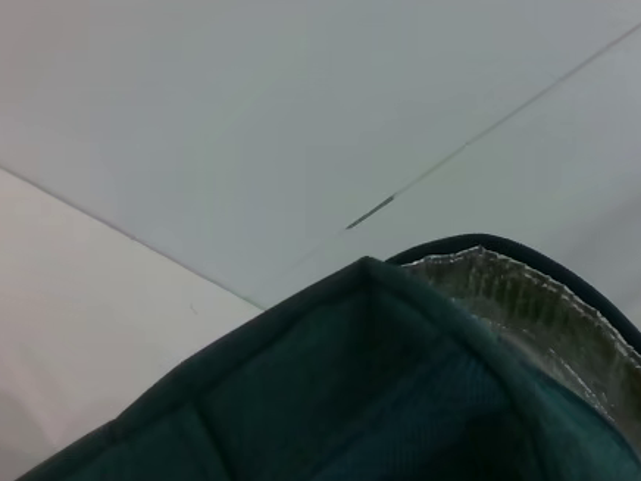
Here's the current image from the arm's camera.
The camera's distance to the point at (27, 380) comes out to 0.38m.
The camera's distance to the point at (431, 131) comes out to 0.63m.
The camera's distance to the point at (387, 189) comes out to 0.67m.
